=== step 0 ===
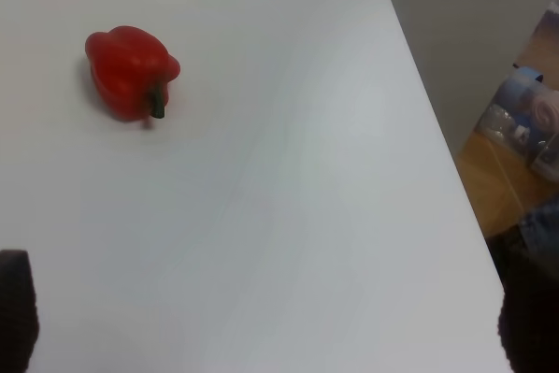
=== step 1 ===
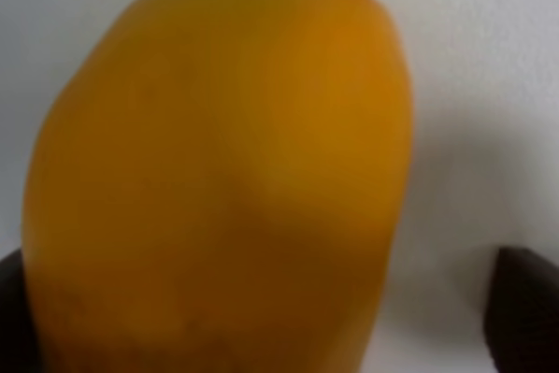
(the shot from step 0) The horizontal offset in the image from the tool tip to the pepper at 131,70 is 9.3 cm left.
